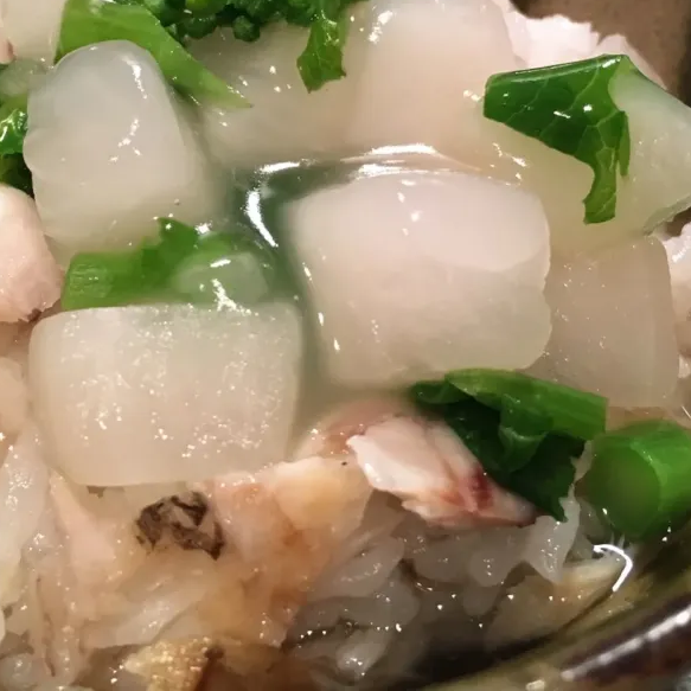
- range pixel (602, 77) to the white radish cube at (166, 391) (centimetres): 4.2
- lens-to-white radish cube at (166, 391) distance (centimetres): 14.1
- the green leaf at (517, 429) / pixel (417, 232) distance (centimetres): 1.7
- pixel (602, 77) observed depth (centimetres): 15.2
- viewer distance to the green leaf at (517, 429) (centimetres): 14.2
